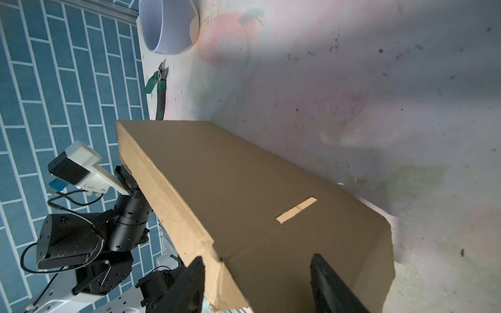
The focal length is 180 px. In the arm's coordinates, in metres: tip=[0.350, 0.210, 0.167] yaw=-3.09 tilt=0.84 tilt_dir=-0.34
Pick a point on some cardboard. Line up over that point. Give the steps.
Cardboard: at (220, 188)
Going straight down, the gripper lands at: (258, 261)
Error right in the picture ≈ -0.066 m
Error up in the picture ≈ 0.019 m
Picture right, in the arm's axes = (cos(yaw), sin(yaw)) = (cos(-3.09), sin(-3.09)) = (-0.999, -0.052)
Picture up, in the arm's axes = (-sin(yaw), cos(yaw)) = (0.052, -0.999)
Move = error right · picture right + error up · picture up = -0.066 · (-0.999, -0.052) + 0.019 · (0.052, -0.999) = (0.067, -0.016) m
Goal = tip + move = (0.350, 0.210) + (0.067, -0.016) = (0.417, 0.194) m
Length of the move = √(0.067² + (-0.016)²) = 0.069 m
Lined up before moving (within 0.02 m)? 0.069 ≥ 0.02, so no
